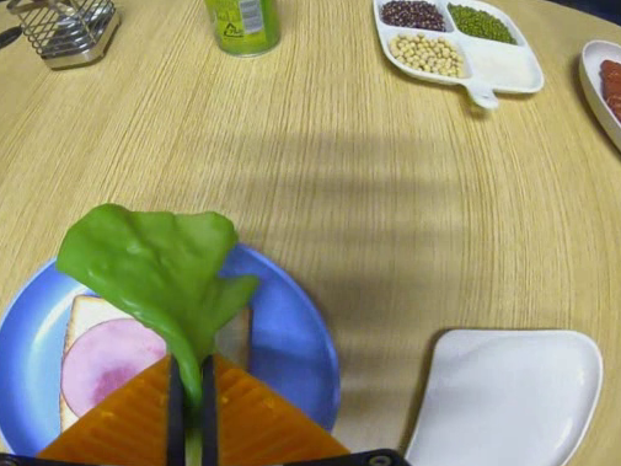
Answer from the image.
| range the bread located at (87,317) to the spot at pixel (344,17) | 39.3 centimeters. |
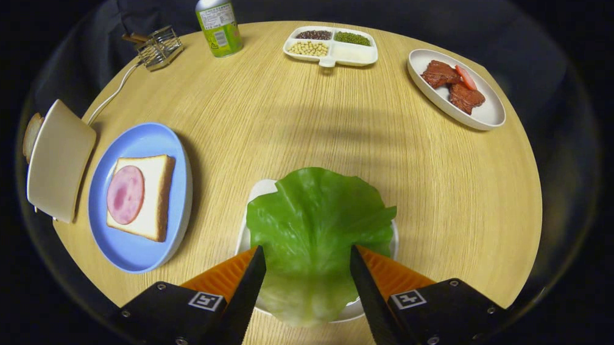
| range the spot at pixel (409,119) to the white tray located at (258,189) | 21.3 centimeters. |
